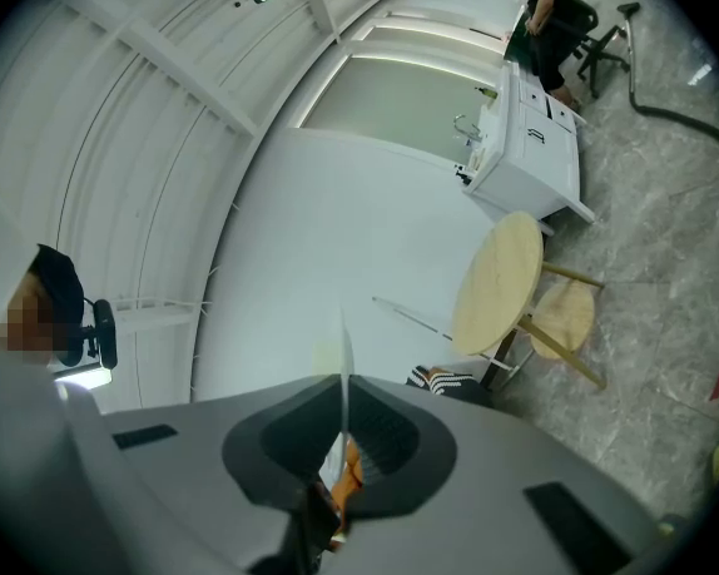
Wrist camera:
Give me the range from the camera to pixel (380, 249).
Approximately 132.0 centimeters.

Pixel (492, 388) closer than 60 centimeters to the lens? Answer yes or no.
no

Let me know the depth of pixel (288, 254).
Looks like 144.4 centimeters.

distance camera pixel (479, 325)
Maybe 59.9 centimeters.

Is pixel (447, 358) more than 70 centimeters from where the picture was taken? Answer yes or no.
yes

